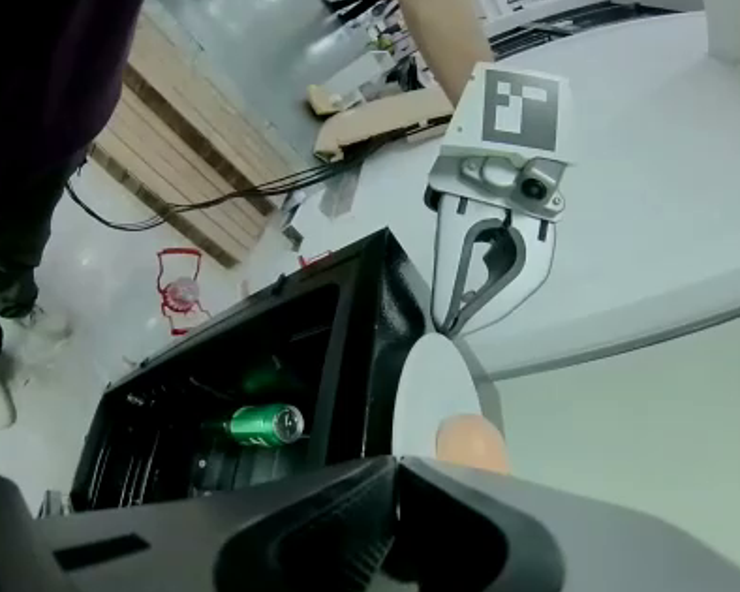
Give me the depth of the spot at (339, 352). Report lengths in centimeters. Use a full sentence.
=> The distance between the lens and the spot at (339, 352) is 15.5 cm.
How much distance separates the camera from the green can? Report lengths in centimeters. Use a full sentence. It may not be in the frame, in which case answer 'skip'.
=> The camera is separated from the green can by 38.6 cm.
